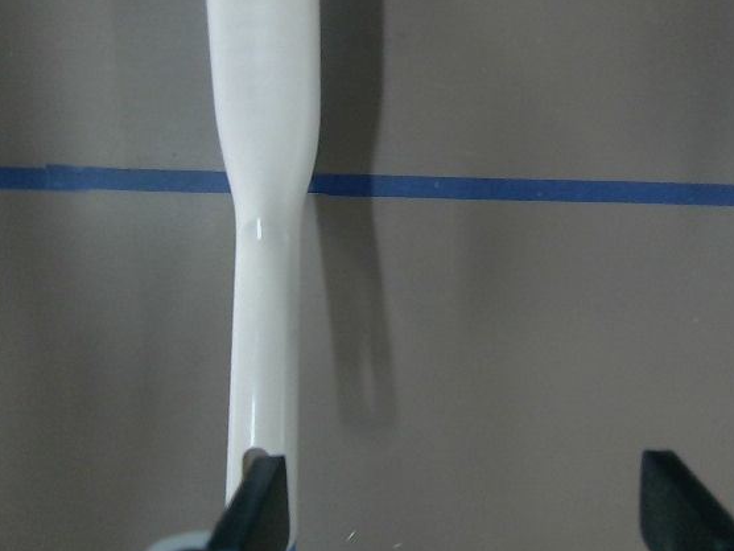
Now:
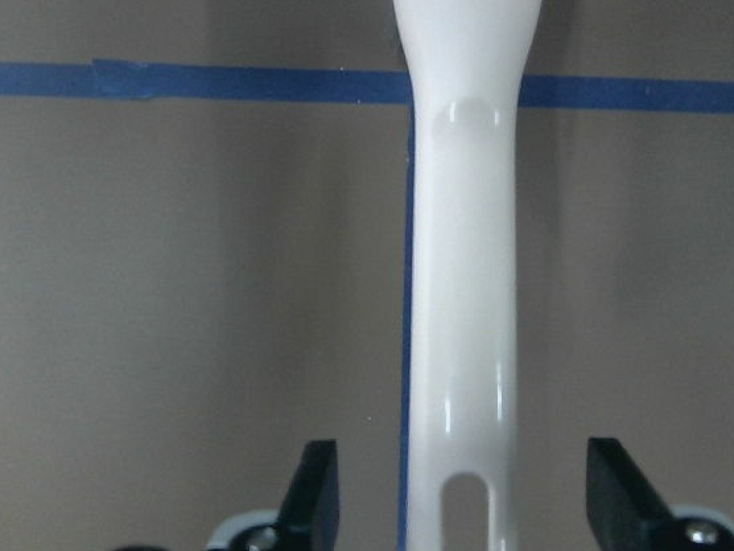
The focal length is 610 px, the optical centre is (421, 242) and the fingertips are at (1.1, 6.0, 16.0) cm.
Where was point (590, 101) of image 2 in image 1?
[396, 192]
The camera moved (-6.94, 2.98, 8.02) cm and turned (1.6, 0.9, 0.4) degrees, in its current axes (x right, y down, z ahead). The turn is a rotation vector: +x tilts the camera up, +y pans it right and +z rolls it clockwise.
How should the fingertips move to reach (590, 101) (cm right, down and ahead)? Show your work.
Match in image 1: (396, 192)
Lens distortion: small
With the camera's turn undone = (396, 192) rotated by (-1.6, -0.9, -0.4) degrees = (386, 209)
Parallax in x = 386 - 590 = -204 px
Pixels from centre = 386 - 421 = -35 px
Depth = (focal length · move right - pixels from centre · move ahead) / parallax = (610 · (-6.94) - (-35) · 8.02) / (-204) = (-4233.4 - (-280.7)) / (-204) = -3952.7 / (-204) = 19.4 cm
Right of the camera = (x - centre x) · depth / focal length = (590 - 421) · 19.4 / 610 = 5.4 cm
Down from the camera = (y - centre y) · depth / focal length = (101 - 242) · 19.4 / 610 = -4.5 cm
From the fingertips = (right, down, depth) - fingertips = (5.4, -4.5, 19.4) - (1.1, 6.0, 16.0) = (4.3, -10.5, 3.4) cm
Between the fingers? no
